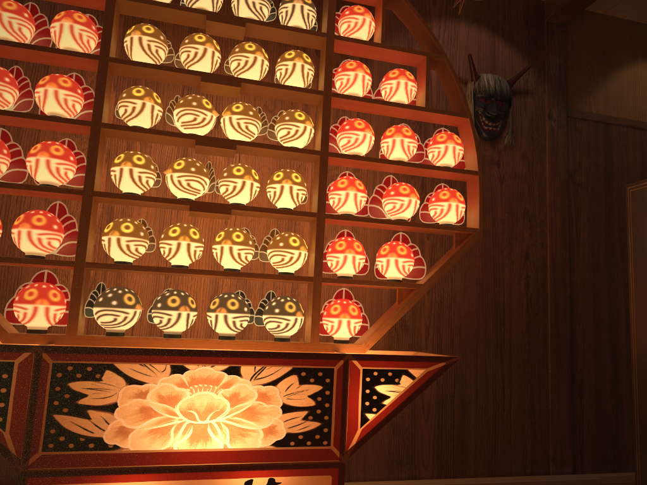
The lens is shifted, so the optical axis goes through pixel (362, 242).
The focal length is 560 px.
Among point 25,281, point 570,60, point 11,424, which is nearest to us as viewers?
point 11,424

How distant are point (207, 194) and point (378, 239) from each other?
2.61 ft

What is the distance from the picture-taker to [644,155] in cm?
315

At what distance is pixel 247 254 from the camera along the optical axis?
1.84 m

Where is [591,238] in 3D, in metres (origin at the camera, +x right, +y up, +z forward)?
(1.21, 0.02, 2.97)

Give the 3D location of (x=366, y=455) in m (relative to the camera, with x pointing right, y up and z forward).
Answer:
(0.02, -0.94, 2.47)

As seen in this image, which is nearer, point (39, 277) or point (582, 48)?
point (39, 277)

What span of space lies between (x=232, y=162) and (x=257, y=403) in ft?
3.95

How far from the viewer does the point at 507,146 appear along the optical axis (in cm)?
287

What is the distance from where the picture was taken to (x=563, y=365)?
2802 mm

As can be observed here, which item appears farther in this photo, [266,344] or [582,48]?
[582,48]

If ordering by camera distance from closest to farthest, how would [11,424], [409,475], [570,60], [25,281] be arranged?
[11,424], [25,281], [409,475], [570,60]

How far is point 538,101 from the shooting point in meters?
2.99

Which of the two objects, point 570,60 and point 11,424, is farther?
point 570,60

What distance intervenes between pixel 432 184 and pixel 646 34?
169cm

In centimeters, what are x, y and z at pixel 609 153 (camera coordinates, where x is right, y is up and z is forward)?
(136, 49, 308)

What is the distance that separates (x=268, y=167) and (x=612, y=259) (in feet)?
6.15

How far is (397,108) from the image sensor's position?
207 centimetres

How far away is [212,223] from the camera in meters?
2.42

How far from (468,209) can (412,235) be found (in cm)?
54

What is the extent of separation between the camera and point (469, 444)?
8.59 ft

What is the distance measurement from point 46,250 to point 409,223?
3.83 ft

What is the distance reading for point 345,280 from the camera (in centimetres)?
191
